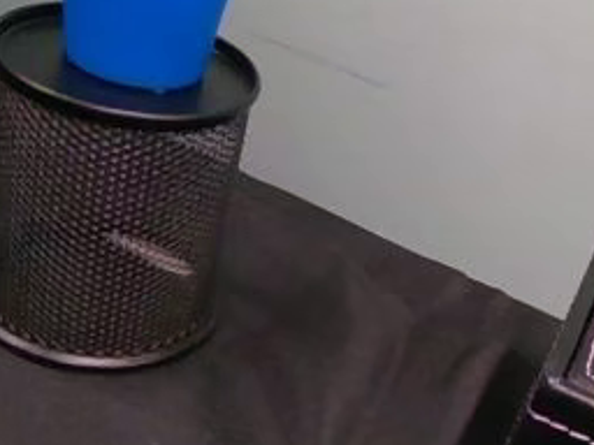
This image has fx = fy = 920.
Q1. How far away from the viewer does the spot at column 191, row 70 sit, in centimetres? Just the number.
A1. 29.6

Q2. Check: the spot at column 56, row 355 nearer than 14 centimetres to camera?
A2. no

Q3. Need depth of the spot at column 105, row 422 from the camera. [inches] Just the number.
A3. 11.8

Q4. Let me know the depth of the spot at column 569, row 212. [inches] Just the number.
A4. 27.7

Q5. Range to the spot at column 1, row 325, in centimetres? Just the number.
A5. 32.3

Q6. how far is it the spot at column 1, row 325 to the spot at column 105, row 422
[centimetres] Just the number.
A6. 5.3

